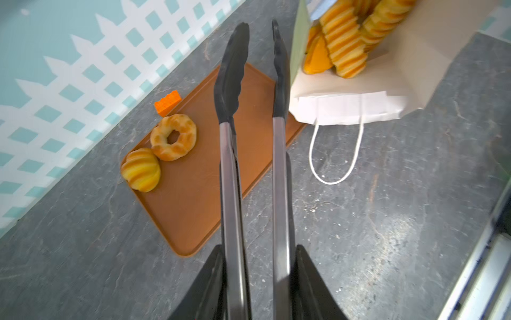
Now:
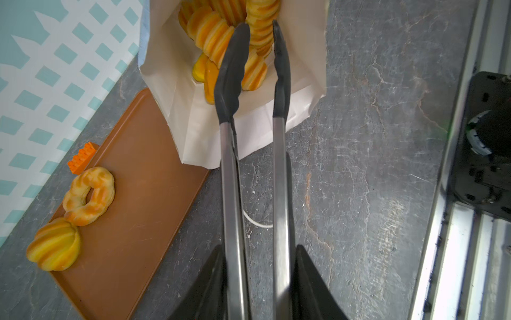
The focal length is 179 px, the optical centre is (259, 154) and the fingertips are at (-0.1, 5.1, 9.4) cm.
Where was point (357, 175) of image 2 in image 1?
[420, 188]
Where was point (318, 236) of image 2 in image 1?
[376, 228]
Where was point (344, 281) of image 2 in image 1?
[392, 267]
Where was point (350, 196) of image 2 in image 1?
[410, 203]
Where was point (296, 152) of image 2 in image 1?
[367, 154]
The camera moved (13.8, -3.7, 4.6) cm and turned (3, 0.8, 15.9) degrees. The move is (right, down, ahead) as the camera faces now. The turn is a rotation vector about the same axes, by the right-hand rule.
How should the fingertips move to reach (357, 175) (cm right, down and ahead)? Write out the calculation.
Same point in image 1: (420, 188)
Lens distortion: small
Without the rotation = (420, 188) rotated by (-3, -0.8, -15.9) degrees = (421, 152)
Parallax in x = 421 - 357 = 64 px
Pixels from centre = 421 - 259 = 162 px
Depth = (focal length · move right - pixels from centre · move ahead) / parallax = (179 · 13.8 - 162 · 4.6) / 64 = (2470.2 - 745.2) / 64 = 1725 / 64 = 27.0 cm
Right of the camera ≈ 14.9 cm
Down from the camera ≈ 3.0 cm
From the fingertips = (right, down, depth) - fingertips = (14.9, 3.0, 27.0) - (-0.1, 5.1, 9.4) = (15.0, -2.1, 17.6) cm
Would closing now pinch that exact spot? no
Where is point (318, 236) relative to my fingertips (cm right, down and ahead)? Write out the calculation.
Same point in image 1: (376, 228)
Lens distortion: small
Without the rotation = (376, 228) rotated by (-3, -0.8, -15.9) degrees = (392, 203)
Parallax in x = 392 - 318 = 74 px
Pixels from centre = 392 - 259 = 133 px
Depth = (focal length · move right - pixels from centre · move ahead) / parallax = (179 · 13.8 - 133 · 4.6) / 74 = (2470.2 - 611.8) / 74 = 1858.4 / 74 = 25.1 cm
Right of the camera ≈ 8.3 cm
Down from the camera ≈ 10.8 cm
From the fingertips = (right, down, depth) - fingertips = (8.3, 10.8, 25.1) - (-0.1, 5.1, 9.4) = (8.4, 5.7, 15.7) cm
Would closing now pinch that exact spot? no
